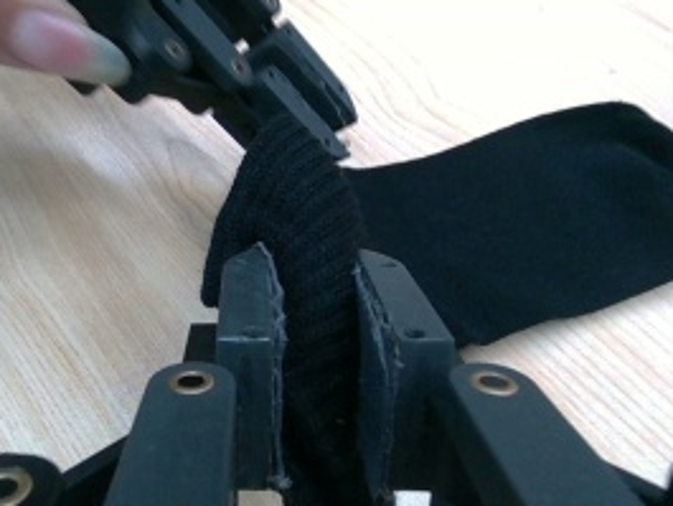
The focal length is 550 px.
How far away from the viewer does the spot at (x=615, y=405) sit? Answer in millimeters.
About 198 millimeters

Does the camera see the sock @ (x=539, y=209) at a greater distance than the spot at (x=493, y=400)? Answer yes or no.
Yes

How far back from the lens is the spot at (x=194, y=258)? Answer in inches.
About 7.7 inches

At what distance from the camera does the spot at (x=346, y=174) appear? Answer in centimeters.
About 23.0 centimeters

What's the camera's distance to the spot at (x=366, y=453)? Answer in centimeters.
About 8.9 centimeters

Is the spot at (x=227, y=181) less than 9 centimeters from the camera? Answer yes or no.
No

